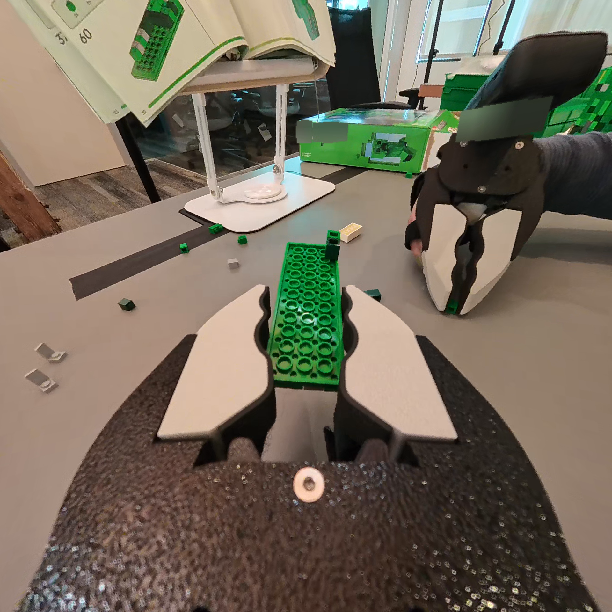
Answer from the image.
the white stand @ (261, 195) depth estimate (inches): 16
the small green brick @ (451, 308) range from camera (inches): 9
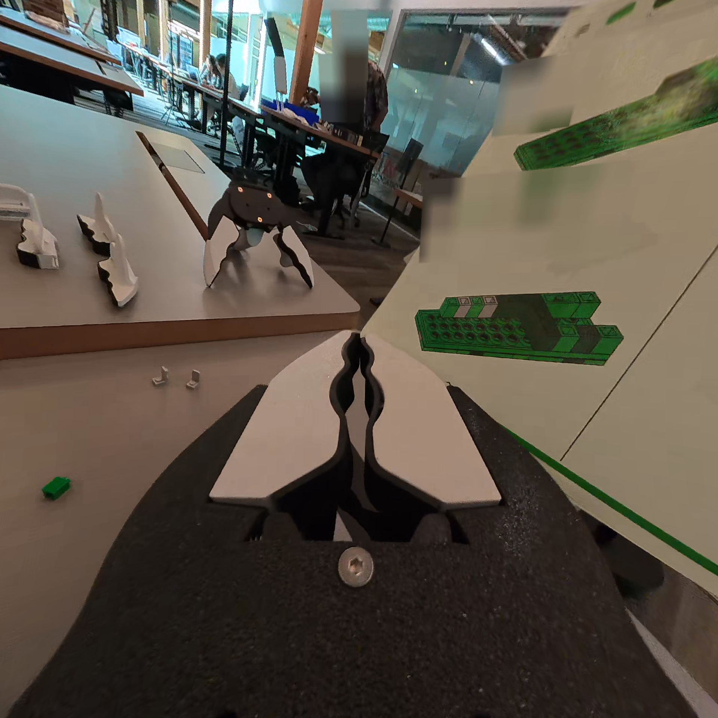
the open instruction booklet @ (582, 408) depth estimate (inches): 5
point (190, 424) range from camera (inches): 10
